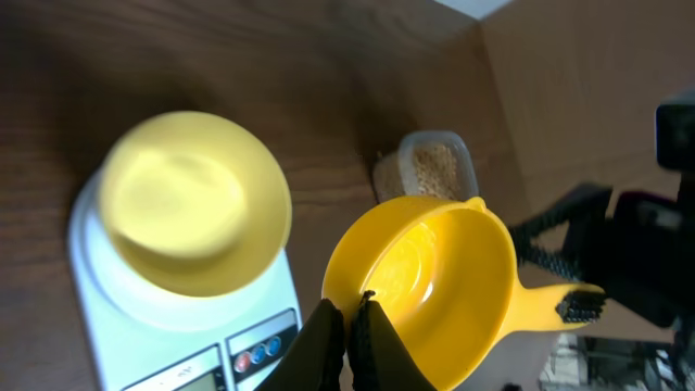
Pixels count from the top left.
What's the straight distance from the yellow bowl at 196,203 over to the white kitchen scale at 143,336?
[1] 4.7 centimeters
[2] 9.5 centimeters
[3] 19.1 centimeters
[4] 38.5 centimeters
2
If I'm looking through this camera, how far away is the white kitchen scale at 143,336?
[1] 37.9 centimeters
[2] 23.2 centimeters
2
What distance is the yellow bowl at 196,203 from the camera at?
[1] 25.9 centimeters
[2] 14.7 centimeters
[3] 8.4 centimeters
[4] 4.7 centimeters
1
